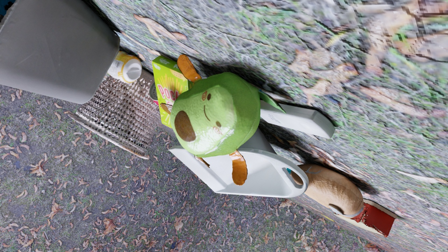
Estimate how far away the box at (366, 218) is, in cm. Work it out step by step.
Edges: (329, 204), (390, 229)
True span: about 18.1 cm
Apparent span = sqrt((390 - 329)^2 + (229 - 204)^2) = 66 px
Focal length: about 320 px
Depth = focal length * true span / apparent span = 320 * 18.1 / 66 = 87.8 cm
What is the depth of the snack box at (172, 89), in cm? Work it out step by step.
Edges: (159, 55), (170, 127)
True span: about 14.1 cm
Apparent span = sqrt((170 - 159)^2 + (127 - 55)^2) = 73 px
Depth = focal length * true span / apparent span = 320 * 14.1 / 73 = 61.8 cm
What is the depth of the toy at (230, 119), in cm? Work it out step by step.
Edges: (184, 55), (284, 112)
True span: about 18.5 cm
Apparent span = sqrt((284 - 184)^2 + (112 - 55)^2) = 115 px
Depth = focal length * true span / apparent span = 320 * 18.5 / 115 = 51.5 cm
